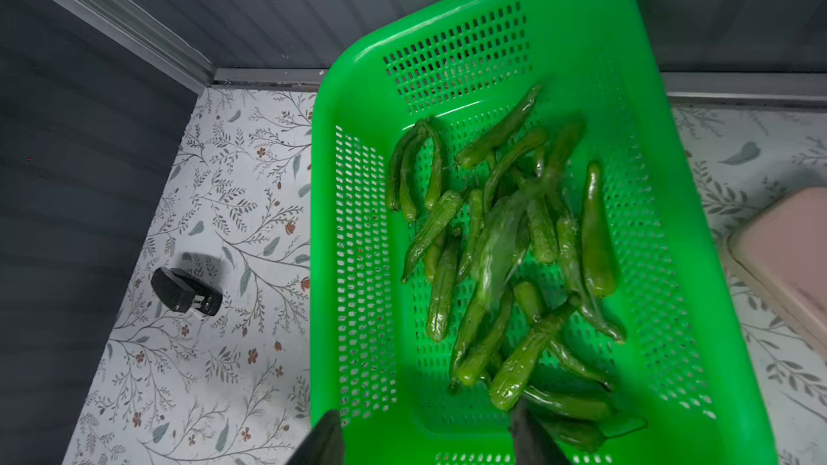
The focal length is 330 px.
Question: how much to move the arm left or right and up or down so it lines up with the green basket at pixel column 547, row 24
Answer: 9.4 centimeters right and 11.4 centimeters up should do it.

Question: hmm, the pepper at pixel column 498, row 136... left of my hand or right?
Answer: Right!

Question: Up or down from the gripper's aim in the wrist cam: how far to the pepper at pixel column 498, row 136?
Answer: Estimate: 2.9 centimeters up.

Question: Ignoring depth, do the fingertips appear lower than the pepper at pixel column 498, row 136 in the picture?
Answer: Yes.

